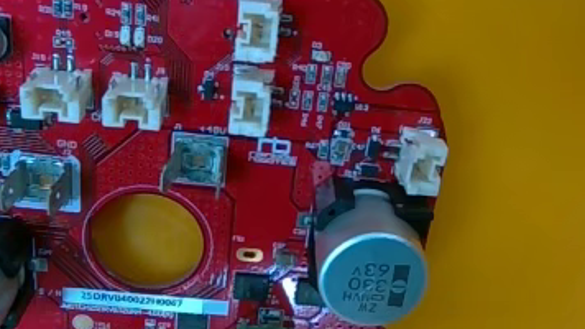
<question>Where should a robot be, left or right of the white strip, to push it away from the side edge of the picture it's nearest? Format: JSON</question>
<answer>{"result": "left"}</answer>
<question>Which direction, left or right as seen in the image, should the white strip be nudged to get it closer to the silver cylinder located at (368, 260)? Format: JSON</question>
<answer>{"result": "right"}</answer>
